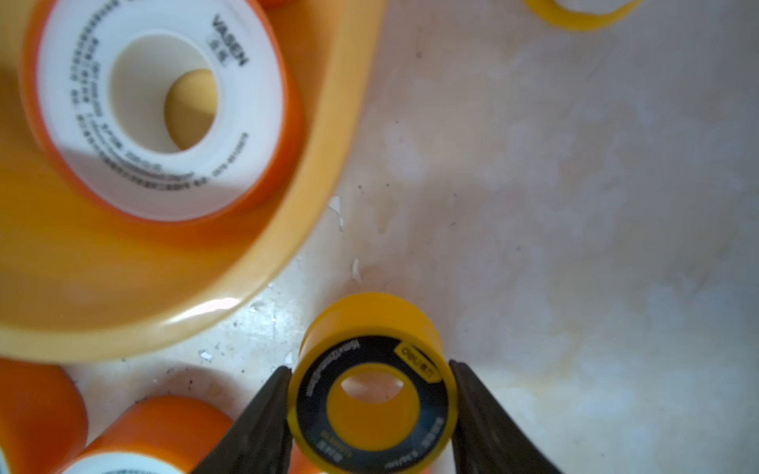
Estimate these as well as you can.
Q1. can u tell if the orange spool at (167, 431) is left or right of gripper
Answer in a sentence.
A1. Compared with the jaws, the orange spool at (167, 431) is off to the left.

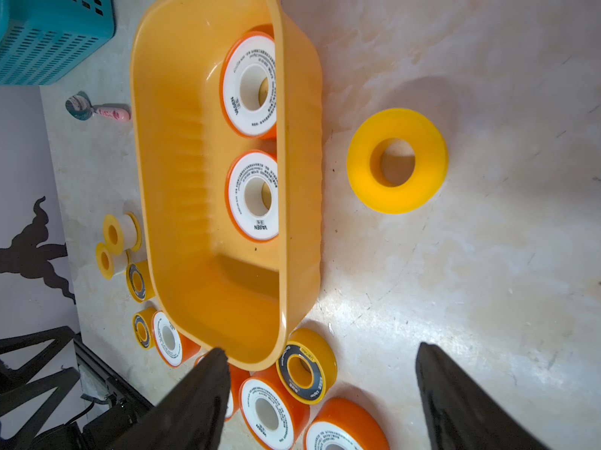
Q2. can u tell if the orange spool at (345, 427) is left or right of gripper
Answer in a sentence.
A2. Compared with the jaws, the orange spool at (345, 427) is off to the right.

